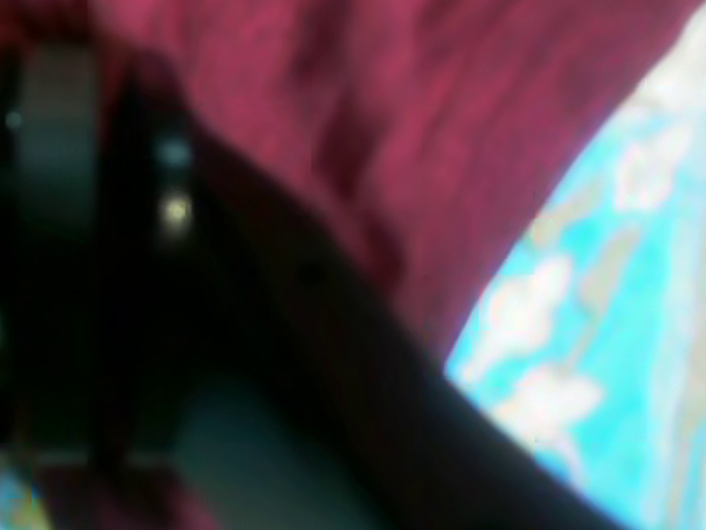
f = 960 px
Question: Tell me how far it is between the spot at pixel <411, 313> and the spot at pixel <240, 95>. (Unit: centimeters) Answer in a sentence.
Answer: The actual distance between the spot at pixel <411, 313> and the spot at pixel <240, 95> is close to 4.2 centimeters.

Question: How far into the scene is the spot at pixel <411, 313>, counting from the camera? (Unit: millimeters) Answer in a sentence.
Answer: From the lens, the spot at pixel <411, 313> is about 139 millimeters away.

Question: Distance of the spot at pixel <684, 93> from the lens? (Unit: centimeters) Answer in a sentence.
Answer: The camera is separated from the spot at pixel <684, 93> by 15.9 centimeters.

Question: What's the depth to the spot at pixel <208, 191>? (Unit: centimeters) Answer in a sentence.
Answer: The distance between the lens and the spot at pixel <208, 191> is 9.0 centimeters.

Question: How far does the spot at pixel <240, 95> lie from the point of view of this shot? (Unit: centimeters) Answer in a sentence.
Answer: From the viewpoint of this photo, the spot at pixel <240, 95> is 11.3 centimeters away.

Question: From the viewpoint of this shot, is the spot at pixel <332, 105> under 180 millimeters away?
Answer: yes

